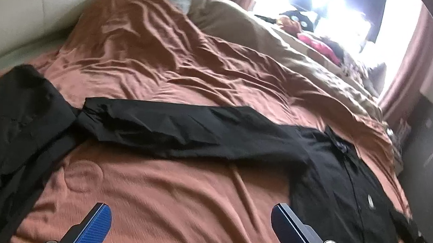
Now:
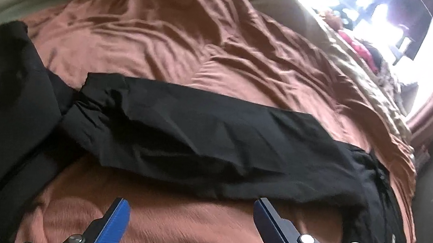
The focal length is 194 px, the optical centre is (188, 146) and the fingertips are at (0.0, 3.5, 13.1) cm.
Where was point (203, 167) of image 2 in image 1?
[155, 138]
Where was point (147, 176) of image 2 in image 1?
[123, 144]
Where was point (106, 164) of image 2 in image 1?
[101, 140]
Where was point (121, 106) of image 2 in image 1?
[107, 112]
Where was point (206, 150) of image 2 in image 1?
[156, 129]
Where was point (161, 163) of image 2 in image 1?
[131, 137]
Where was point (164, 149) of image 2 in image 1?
[133, 130]
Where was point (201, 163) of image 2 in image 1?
[154, 135]
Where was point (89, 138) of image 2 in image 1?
[92, 126]
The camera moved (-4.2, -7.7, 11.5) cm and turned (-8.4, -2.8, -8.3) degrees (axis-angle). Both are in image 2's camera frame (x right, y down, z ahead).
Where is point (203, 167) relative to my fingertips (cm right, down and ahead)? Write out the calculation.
Same point in image 1: (155, 138)
Lens distortion: small
Without the rotation = (155, 138) rotated by (8.4, 2.8, 8.3) degrees = (168, 105)
Parallax in y = 105 - 167 = -62 px
Pixels from centre = 105 - 146 = -41 px
Depth = (focal length · move down - pixels from centre · move ahead) / parallax = (194 · (-7.7) - (-41) · 11.5) / (-62) = (-1493.8 - (-471.5)) / (-62) = -1022.3 / (-62) = 16.5 cm
Right of the camera = (x - centre x) · depth / focal length = (203 - 188) · 16.5 / 194 = 1.3 cm
Down from the camera = (y - centre y) · depth / focal length = (167 - 146) · 16.5 / 194 = 1.8 cm
From the fingertips = (right, down, depth) - fingertips = (1.3, 1.8, 16.5) - (0.0, 3.5, 13.1) = (1.3, -1.7, 3.4) cm
Would the fingertips close on that exact spot? no
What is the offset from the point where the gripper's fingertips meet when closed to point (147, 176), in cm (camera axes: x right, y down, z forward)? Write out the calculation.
Same point in image 1: (123, 144)
Lens distortion: small
Without the rotation = (123, 144) rotated by (8.4, 2.8, 8.3) degrees = (135, 107)
Parallax in y = 107 - 176 = -69 px
Pixels from centre = 107 - 146 = -39 px
Depth = (focal length · move down - pixels from centre · move ahead) / parallax = (194 · (-7.7) - (-39) · 11.5) / (-69) = (-1493.8 - (-448.5)) / (-69) = -1045.3 / (-69) = 15.1 cm
Right of the camera = (x - centre x) · depth / focal length = (147 - 188) · 15.1 / 194 = -3.2 cm
Down from the camera = (y - centre y) · depth / focal length = (176 - 146) · 15.1 / 194 = 2.3 cm
From the fingertips = (right, down, depth) - fingertips = (-3.2, 2.3, 15.1) - (0.0, 3.5, 13.1) = (-3.2, -1.2, 2.0) cm
Would the fingertips close on that exact spot? no
